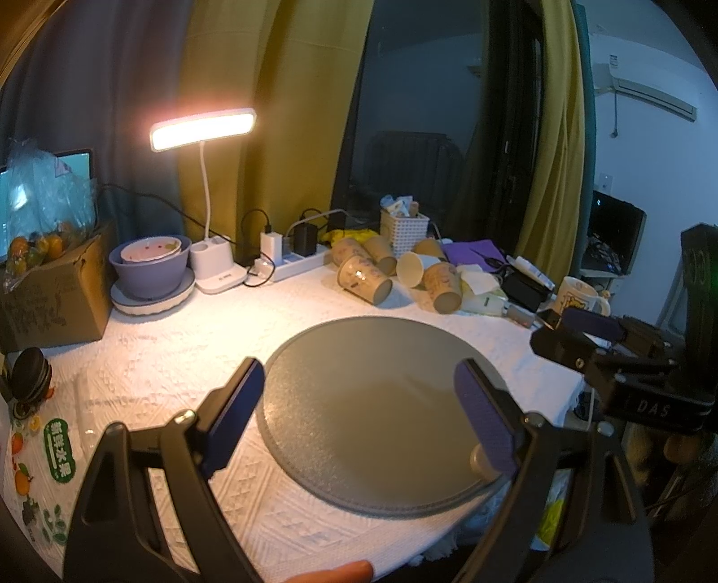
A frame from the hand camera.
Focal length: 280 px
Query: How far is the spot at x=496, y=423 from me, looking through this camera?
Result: about 0.074 m
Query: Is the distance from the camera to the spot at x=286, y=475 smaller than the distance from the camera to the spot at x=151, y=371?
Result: yes
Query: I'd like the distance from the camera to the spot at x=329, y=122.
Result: about 0.497 m
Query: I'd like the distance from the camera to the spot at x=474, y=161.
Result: about 1.081 m
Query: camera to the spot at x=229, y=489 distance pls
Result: about 0.170 m
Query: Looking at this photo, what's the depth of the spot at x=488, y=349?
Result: about 0.391 m
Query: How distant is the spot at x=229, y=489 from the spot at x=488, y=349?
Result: about 0.394 m
